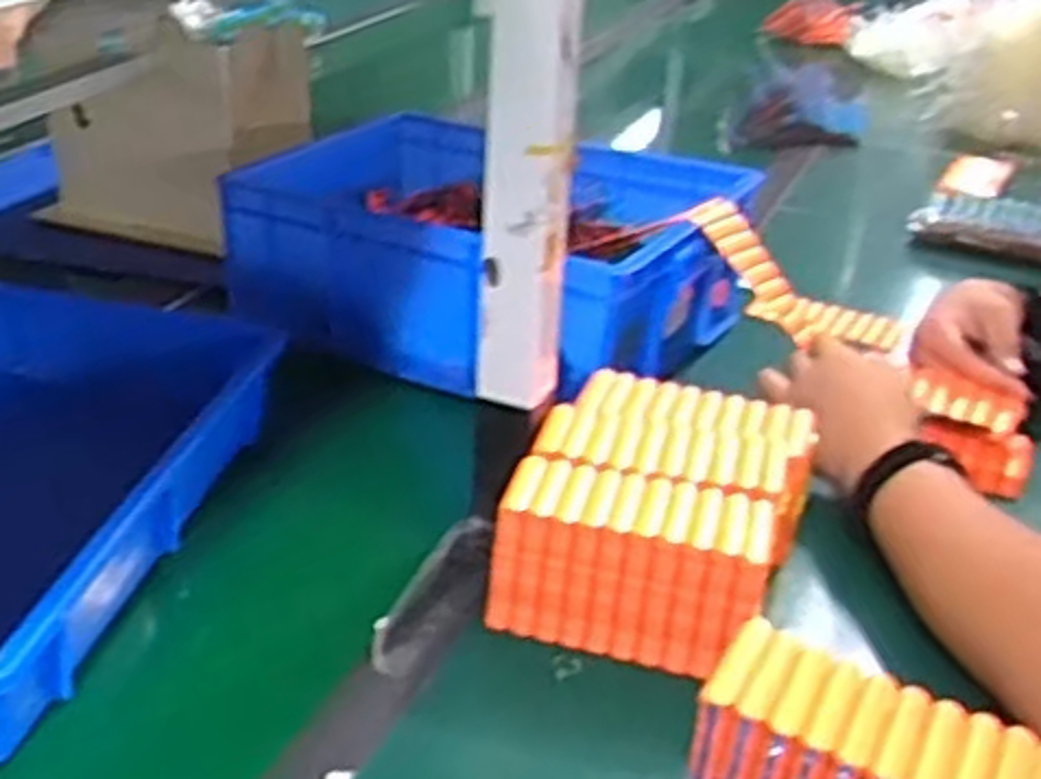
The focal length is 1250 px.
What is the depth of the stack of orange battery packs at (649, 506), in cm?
82.1
